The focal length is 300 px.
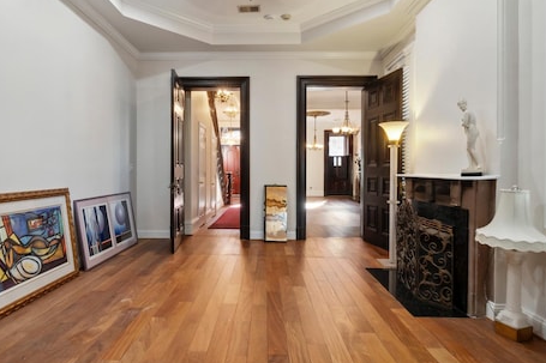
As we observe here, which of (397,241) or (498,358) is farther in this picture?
(397,241)

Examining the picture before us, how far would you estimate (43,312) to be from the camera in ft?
7.51

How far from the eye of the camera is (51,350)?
5.96 ft

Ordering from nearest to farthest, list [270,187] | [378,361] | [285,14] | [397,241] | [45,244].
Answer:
[378,361], [45,244], [397,241], [285,14], [270,187]

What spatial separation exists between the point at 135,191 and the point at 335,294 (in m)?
3.49

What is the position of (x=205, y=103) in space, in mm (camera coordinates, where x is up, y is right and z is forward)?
(1681, -1469, 6417)

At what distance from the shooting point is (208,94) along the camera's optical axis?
6.56 meters

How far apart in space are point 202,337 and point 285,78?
13.0 ft

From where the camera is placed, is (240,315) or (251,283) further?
(251,283)

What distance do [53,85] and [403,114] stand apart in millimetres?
4142

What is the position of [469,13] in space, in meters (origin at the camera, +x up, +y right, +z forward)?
(1.41, 1.63, 2.62)

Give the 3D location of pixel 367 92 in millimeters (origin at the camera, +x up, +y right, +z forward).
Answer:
(1429, 1492, 4943)

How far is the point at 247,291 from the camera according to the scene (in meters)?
2.81

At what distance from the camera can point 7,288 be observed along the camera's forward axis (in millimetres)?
2231

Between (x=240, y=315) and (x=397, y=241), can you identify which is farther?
(x=397, y=241)

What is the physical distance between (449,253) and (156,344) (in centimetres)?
232

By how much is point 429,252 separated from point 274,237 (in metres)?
2.38

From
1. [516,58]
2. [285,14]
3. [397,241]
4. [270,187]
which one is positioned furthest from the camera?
[270,187]

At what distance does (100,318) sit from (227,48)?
3924 millimetres

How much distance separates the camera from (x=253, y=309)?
2446 millimetres

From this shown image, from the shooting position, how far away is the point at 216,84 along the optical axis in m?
4.86

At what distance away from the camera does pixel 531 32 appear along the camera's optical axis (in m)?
2.18

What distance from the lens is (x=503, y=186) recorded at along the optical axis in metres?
2.32
